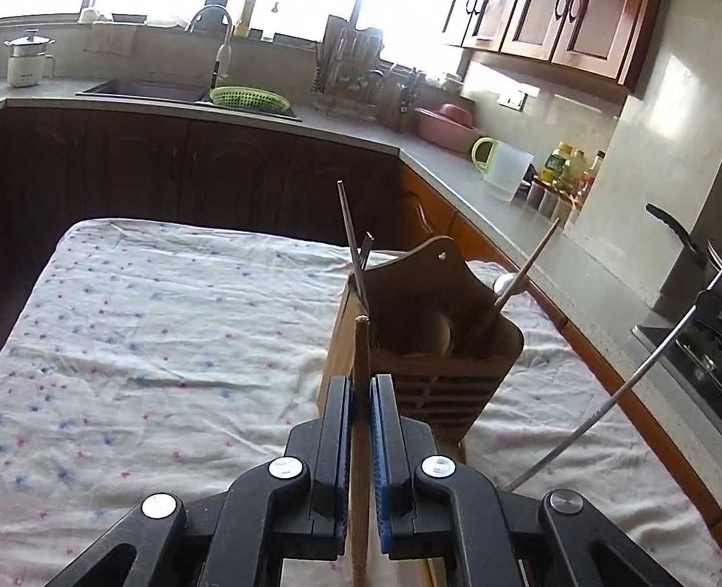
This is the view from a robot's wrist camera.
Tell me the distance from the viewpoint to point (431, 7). 170 cm.
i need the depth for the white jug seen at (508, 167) 112 cm.
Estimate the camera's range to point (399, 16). 172 cm.
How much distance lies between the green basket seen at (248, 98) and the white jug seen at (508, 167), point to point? 88 cm.
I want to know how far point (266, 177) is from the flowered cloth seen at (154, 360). 106 cm.
